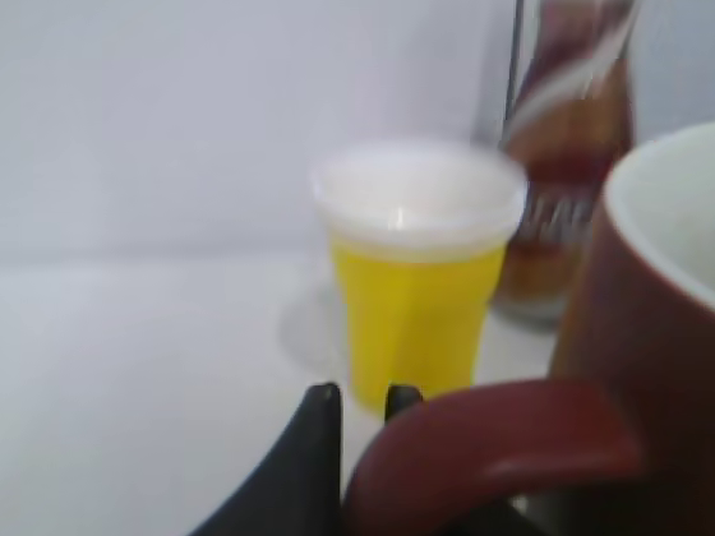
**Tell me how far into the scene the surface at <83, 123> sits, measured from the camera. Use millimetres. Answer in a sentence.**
The estimated depth of the surface at <83, 123> from the camera is 299 mm.

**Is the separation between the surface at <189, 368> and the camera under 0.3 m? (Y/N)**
Y

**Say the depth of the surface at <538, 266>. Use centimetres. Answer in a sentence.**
The surface at <538, 266> has a depth from the camera of 26.3 cm.

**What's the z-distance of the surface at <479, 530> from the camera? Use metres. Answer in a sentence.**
In this image, the depth of the surface at <479, 530> is roughly 0.072 m.

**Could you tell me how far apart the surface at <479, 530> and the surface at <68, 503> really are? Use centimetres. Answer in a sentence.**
The surface at <68, 503> lies at a distance from the surface at <479, 530> of about 17.7 cm.

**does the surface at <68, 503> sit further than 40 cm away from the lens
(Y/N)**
N

